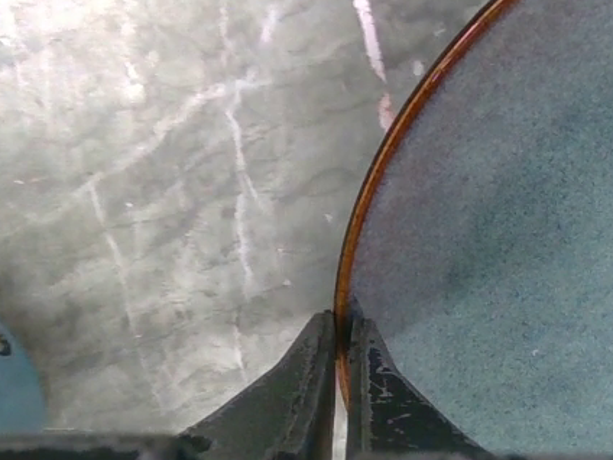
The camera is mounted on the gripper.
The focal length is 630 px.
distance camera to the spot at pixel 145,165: 13.9 cm
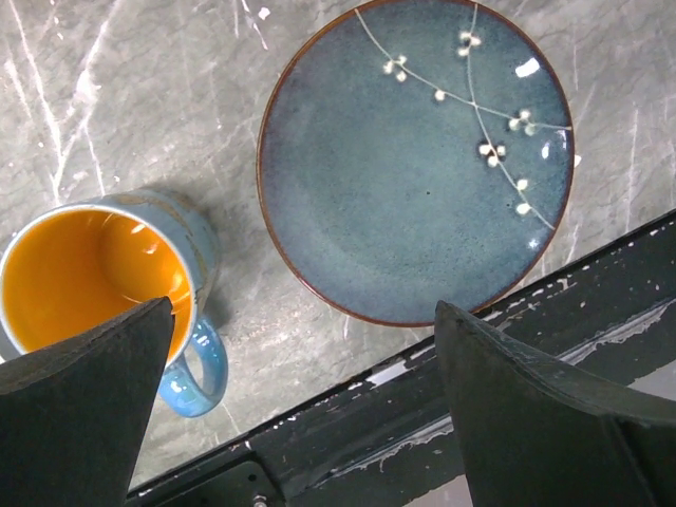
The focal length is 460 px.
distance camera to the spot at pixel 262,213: 31.3 cm
